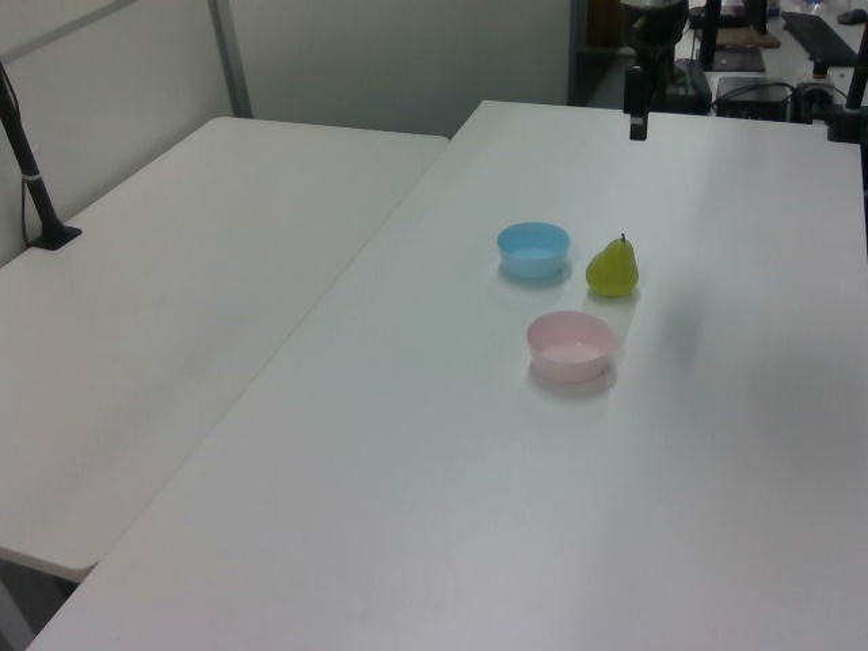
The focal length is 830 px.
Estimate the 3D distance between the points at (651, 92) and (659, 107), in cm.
10.1
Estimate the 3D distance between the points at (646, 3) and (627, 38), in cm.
5.8
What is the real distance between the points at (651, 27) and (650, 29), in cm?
0.2
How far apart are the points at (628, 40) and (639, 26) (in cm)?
2.5
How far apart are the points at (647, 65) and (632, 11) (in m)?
0.068
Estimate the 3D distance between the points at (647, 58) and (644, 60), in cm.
0.4
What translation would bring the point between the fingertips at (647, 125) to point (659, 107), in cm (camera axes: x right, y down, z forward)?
2.3, -3.0, 2.3
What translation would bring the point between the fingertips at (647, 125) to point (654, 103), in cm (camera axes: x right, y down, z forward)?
1.5, -3.6, 2.3
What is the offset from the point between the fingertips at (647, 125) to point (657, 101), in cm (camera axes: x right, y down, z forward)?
1.8, -3.8, 1.9
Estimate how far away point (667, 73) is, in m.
1.096
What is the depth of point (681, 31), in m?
1.028
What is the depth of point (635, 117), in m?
1.065
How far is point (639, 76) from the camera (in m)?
1.021
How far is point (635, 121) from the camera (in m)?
1.071
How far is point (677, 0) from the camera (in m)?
0.988
